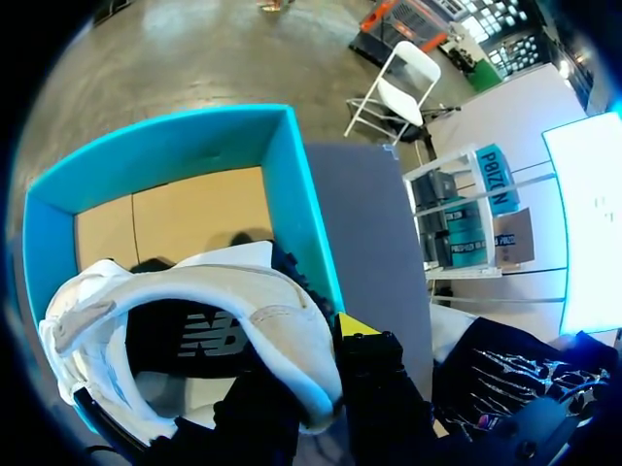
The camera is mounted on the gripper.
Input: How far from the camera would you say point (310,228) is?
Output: The camera is 7.1 inches from point (310,228).
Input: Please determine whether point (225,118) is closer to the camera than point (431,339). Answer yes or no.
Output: Yes
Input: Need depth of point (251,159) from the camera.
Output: Estimated at 10.2 inches.
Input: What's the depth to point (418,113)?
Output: It's about 46.6 inches away.
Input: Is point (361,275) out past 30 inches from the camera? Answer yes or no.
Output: No
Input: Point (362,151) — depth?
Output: 15.8 inches from the camera.
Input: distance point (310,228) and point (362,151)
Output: Somewhere around 11.6 inches.
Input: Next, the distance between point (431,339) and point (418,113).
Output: Looks like 57.6 inches.
